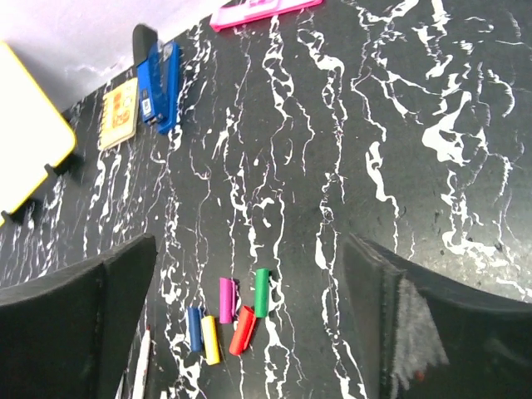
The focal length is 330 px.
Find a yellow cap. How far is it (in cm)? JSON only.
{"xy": [208, 322], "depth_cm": 31.0}
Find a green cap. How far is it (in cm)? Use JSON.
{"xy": [263, 273], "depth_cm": 29.1}
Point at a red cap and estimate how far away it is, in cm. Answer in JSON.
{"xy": [246, 320], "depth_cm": 28.7}
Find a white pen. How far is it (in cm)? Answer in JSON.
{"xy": [143, 363], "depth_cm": 34.6}
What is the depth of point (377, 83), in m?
0.287
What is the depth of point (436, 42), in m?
0.267
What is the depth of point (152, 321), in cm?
36.4
